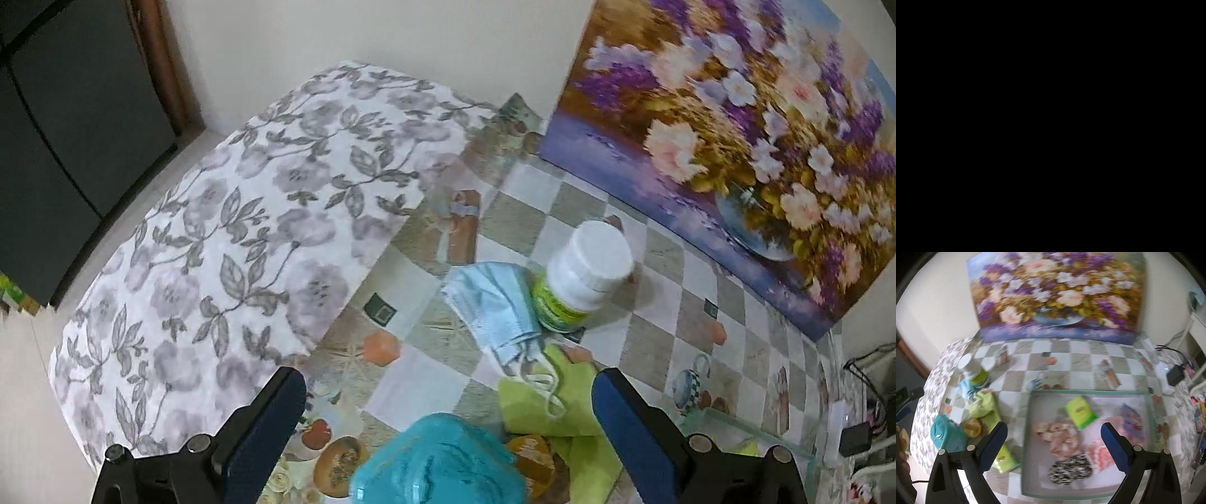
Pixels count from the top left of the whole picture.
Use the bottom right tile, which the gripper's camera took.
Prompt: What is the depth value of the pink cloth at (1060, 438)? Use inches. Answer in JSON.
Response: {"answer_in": 8.4}

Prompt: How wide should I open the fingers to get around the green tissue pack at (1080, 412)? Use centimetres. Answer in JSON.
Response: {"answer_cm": 4.8}

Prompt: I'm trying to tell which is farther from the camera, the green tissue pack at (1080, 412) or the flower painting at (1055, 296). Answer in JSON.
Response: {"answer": "flower painting"}

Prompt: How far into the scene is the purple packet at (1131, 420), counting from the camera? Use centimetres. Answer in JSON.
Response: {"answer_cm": 19.3}

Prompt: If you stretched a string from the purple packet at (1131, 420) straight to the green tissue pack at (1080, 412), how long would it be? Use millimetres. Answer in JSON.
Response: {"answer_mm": 109}

